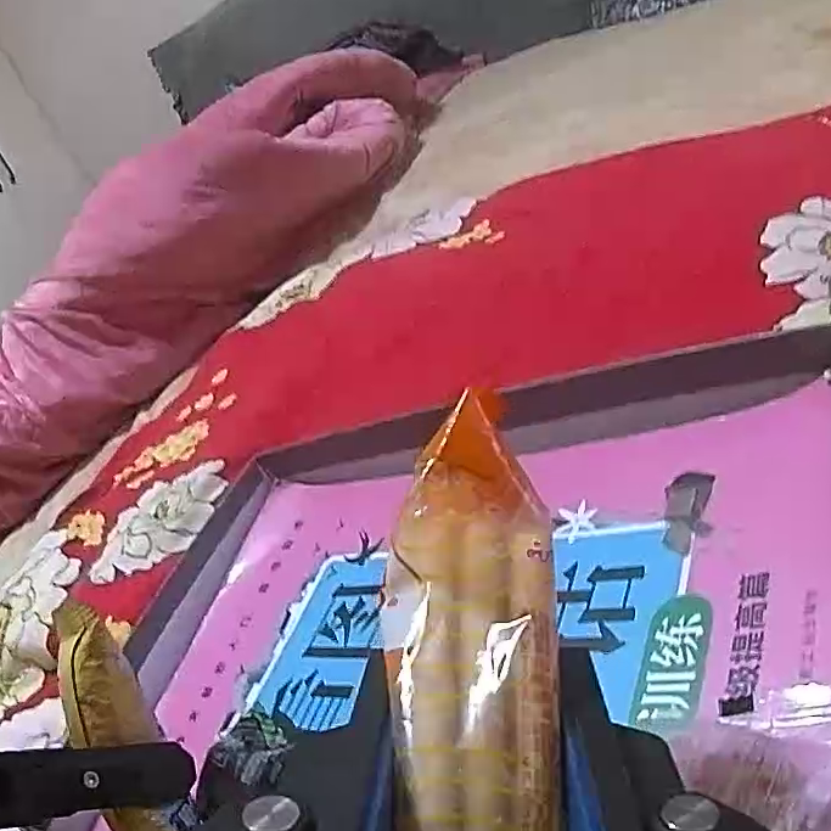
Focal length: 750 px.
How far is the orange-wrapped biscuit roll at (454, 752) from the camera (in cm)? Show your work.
True size ≈ 2.1 cm
Opposite edges: (397, 754), (557, 751)
Size in pixels = sqrt((557 - 397)^2 + (754 - 751)^2) = 160 px
Distance from the camera = focal length * true size / size in pixels = 750 * 2.1 / 160 = 9.8 cm
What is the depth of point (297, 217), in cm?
87.1
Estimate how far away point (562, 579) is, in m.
0.249
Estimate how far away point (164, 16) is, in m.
2.091
